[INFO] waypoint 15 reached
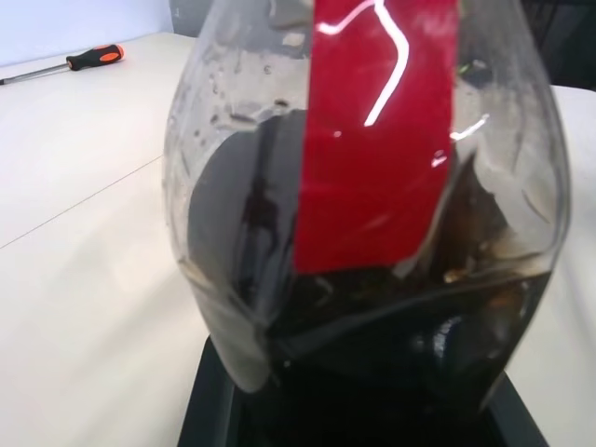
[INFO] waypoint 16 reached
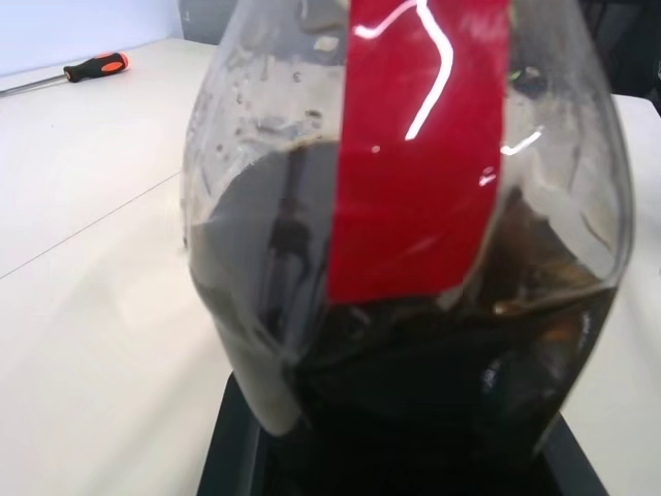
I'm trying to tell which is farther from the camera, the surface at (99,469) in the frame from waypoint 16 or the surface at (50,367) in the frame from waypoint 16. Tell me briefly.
The surface at (50,367) in the frame from waypoint 16, I'd say.
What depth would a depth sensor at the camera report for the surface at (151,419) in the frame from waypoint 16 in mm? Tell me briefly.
Around 161mm.
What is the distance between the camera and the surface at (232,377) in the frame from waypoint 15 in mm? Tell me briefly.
Its depth is about 67mm.
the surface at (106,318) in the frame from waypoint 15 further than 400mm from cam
no
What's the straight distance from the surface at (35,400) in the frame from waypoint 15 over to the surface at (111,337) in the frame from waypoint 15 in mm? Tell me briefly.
My estimate is 37mm.
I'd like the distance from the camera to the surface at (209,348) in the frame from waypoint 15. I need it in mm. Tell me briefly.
The surface at (209,348) in the frame from waypoint 15 sits about 78mm away.
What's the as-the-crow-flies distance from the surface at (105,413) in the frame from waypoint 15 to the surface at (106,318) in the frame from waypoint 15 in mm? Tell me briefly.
The distance is about 52mm.
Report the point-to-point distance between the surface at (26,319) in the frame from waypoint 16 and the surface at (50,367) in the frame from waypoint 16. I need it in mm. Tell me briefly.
They're about 39mm apart.
